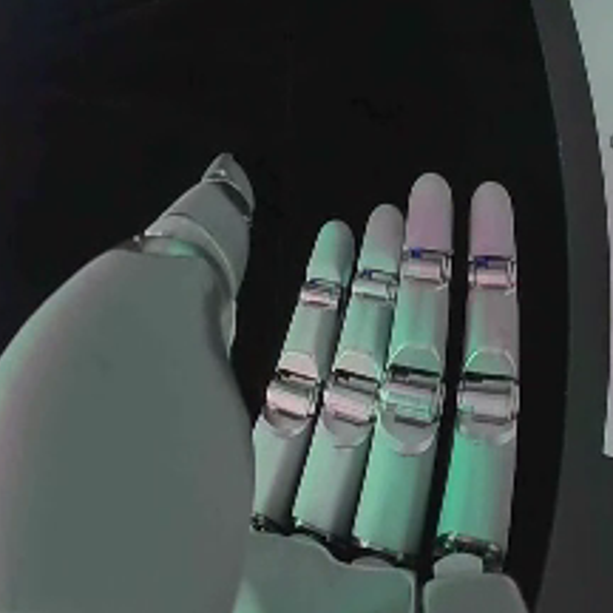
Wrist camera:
Which has the larger distance to the camera, pixel (55, 24) or pixel (350, 202)?
[A] pixel (350, 202) [B] pixel (55, 24)
-> [B] pixel (55, 24)
Say the depth of pixel (35, 26).
[A] 8.7 inches [B] 17.0 inches [C] 33.3 inches [D] 65.3 inches
-> [C] 33.3 inches
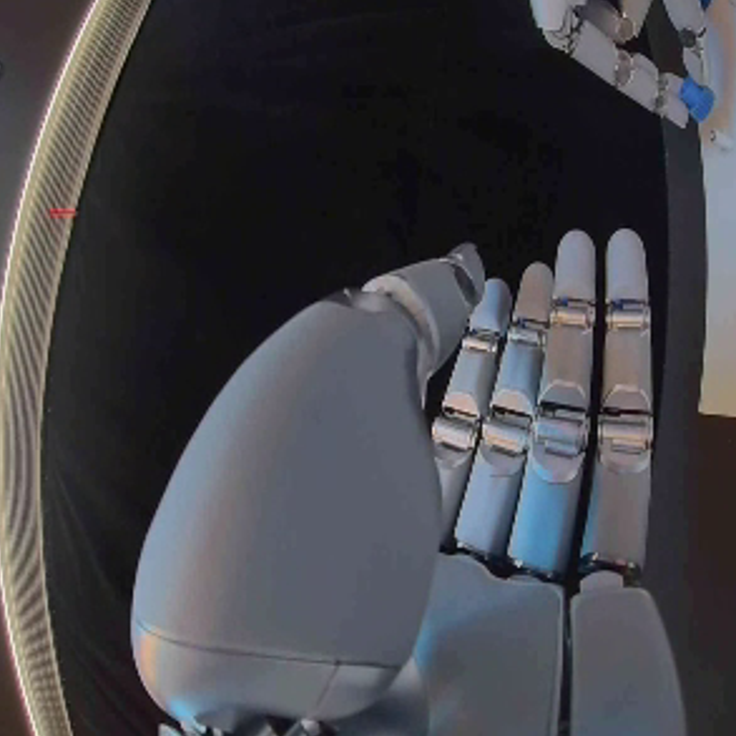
Which has the larger distance to the camera, pixel (533, 232) or pixel (184, 375)?
[A] pixel (184, 375) [B] pixel (533, 232)
-> [A] pixel (184, 375)
Say the depth of pixel (428, 207).
[A] 38.4 inches [B] 25.5 inches
-> [B] 25.5 inches
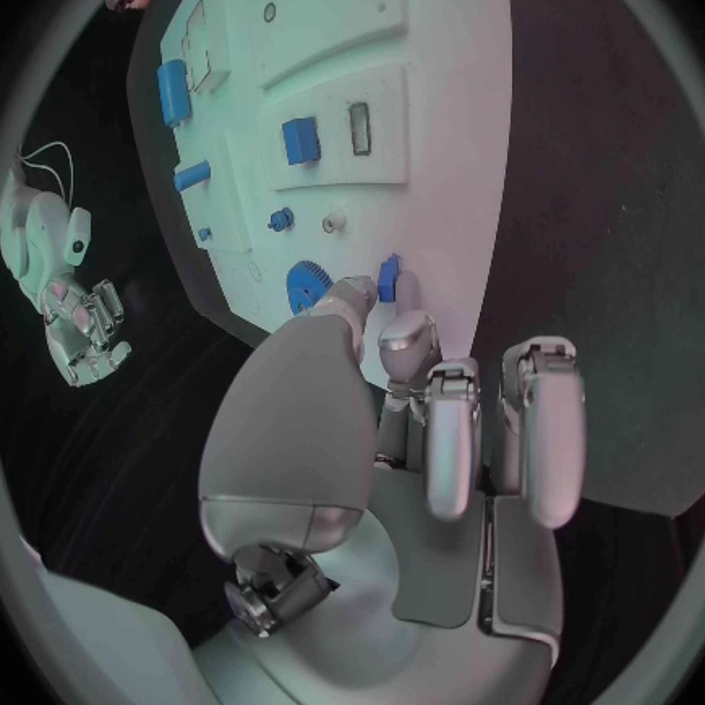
Which has the larger distance to the camera, pixel (383, 216) or pixel (501, 260)?
[A] pixel (383, 216) [B] pixel (501, 260)
-> [A] pixel (383, 216)
Say the depth of pixel (328, 111).
[A] 4.0 inches [B] 2.4 inches
-> [A] 4.0 inches
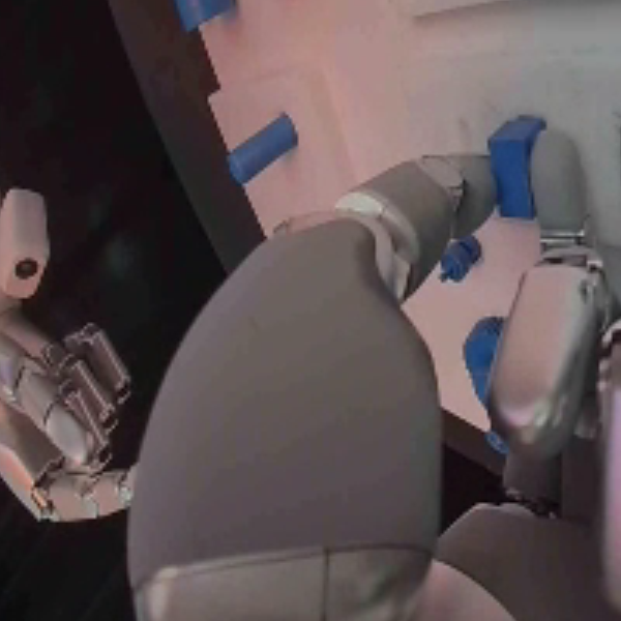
Which has the larger distance to the camera, pixel (215, 107) or pixel (389, 82)?
[A] pixel (215, 107) [B] pixel (389, 82)
-> [A] pixel (215, 107)
Say the depth of pixel (451, 10).
[A] 4.9 inches [B] 10.5 inches
-> [A] 4.9 inches
